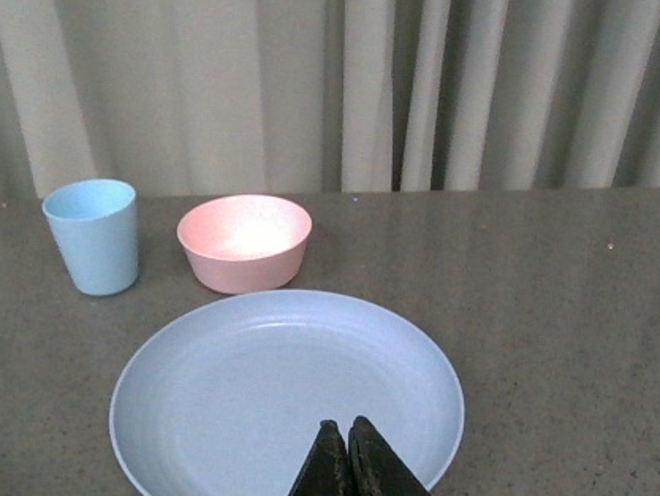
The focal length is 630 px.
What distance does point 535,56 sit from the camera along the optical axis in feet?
2.241

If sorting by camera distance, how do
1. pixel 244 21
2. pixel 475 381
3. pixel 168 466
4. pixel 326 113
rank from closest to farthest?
pixel 168 466 < pixel 475 381 < pixel 244 21 < pixel 326 113

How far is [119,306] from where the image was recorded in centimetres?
53.2

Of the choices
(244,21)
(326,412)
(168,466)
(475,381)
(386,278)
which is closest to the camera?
(168,466)

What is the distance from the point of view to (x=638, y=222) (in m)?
0.686

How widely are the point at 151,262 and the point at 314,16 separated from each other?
11.86 inches

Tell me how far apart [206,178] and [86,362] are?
0.311m

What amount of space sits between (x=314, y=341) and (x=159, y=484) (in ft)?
0.550

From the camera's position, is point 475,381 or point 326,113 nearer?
point 475,381

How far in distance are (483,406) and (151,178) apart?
482mm

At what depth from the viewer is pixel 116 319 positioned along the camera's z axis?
0.516 metres

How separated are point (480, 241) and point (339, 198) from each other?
16.9 centimetres

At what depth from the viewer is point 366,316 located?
1.573 ft

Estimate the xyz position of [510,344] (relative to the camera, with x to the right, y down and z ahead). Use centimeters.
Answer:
(14.0, 7.6, 49.5)

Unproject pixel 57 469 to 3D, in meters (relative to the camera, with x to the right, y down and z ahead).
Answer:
(-0.170, 0.139, 0.375)

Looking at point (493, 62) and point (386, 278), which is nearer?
point (386, 278)

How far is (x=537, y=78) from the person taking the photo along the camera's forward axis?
69.5 cm

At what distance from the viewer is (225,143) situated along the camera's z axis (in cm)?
69.8

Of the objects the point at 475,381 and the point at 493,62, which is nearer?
the point at 475,381

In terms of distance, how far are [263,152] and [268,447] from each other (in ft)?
1.280

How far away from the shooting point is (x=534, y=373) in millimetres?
466

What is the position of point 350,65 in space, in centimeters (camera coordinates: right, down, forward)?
(2.0, -18.6, 66.5)

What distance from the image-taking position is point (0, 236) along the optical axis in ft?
2.086
